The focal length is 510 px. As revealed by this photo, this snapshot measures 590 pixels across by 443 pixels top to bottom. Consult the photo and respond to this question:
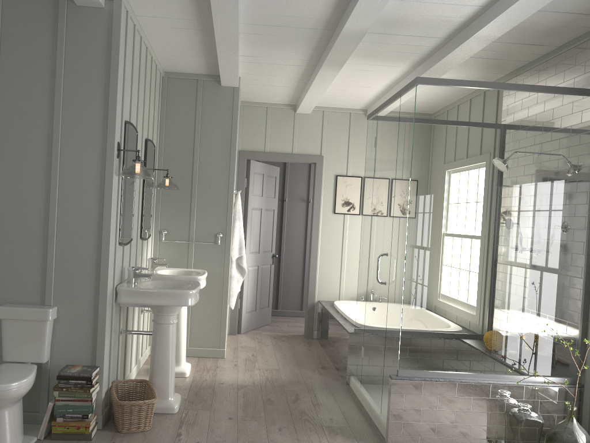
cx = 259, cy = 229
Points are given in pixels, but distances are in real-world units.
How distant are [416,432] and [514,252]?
1307 millimetres

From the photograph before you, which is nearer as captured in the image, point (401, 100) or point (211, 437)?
point (211, 437)

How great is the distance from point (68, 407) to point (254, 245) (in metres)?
3.54

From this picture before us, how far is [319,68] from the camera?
14.2ft

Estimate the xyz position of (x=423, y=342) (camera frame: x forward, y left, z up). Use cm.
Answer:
(326, -105, -73)

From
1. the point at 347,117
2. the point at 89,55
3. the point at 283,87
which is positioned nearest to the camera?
the point at 89,55

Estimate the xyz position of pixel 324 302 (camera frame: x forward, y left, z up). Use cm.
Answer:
(601, -76, -86)

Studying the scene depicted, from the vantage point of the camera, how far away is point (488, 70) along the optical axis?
4355 mm

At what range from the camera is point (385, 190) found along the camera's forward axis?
12.4 feet

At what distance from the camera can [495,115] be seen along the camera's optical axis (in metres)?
3.24

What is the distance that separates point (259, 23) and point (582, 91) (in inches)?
85.1

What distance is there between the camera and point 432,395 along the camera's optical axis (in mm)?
3230

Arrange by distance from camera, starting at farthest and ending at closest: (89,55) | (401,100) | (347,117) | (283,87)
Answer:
(347,117)
(283,87)
(401,100)
(89,55)

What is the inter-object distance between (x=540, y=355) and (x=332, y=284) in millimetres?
2995

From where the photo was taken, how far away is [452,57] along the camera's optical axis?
379 cm

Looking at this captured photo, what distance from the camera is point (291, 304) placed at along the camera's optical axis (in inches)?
293

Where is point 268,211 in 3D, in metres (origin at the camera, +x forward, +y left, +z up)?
(6.59, -0.11, 0.23)

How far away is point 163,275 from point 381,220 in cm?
182

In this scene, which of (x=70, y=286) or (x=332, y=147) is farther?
(x=332, y=147)

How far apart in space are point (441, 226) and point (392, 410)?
1207 millimetres

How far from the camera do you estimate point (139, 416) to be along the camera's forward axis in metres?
3.25

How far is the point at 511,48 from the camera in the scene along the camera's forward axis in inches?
149
